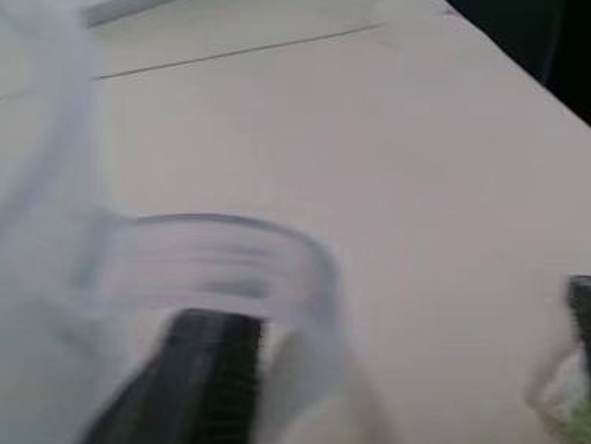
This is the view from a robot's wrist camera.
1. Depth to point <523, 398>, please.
About 6.0 in.
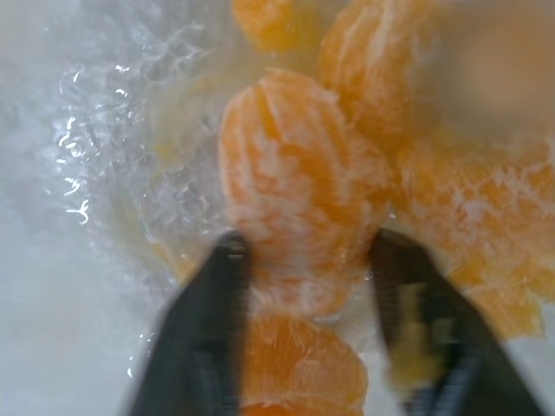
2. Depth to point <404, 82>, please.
About 2.9 in.
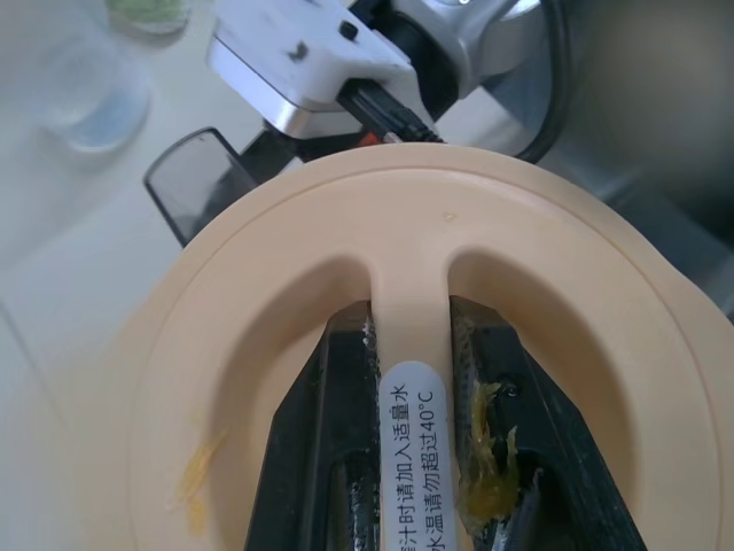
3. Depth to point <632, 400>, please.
About 3.4 in.
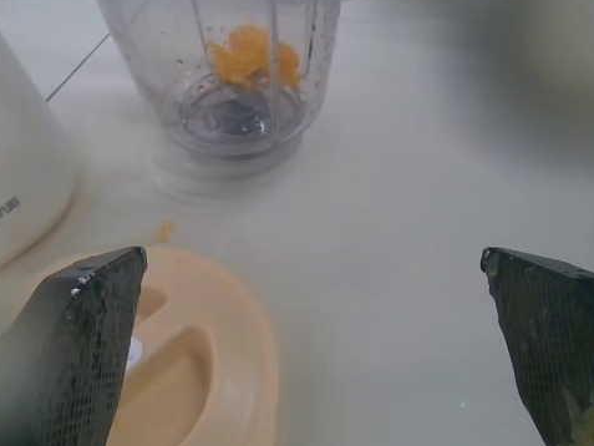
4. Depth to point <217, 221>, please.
About 10.3 in.
